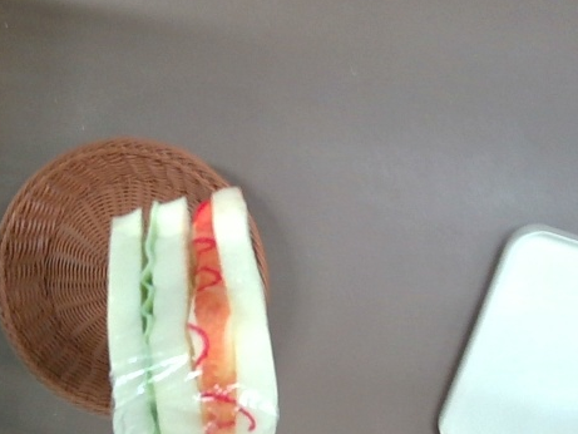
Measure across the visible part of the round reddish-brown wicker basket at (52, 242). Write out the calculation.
Actual size ≈ 26.9 cm
Edges: (29, 366), (147, 140)
Size in the image = √((147 − 29)² + (366 − 140)²) = 255 px
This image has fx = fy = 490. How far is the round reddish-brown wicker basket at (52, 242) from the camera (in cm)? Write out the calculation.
Distance from the camera = focal length × actual size ÷ size in the image = 490 × 26.9 ÷ 255 = 51.7 cm
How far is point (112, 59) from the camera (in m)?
0.52
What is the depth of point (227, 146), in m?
0.53
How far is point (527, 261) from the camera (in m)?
0.52
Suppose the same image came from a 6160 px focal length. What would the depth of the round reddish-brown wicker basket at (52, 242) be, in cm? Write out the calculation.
Distance from the camera = focal length × actual size ÷ size in the image = 6160 × 26.9 ÷ 255 = 649.8 cm
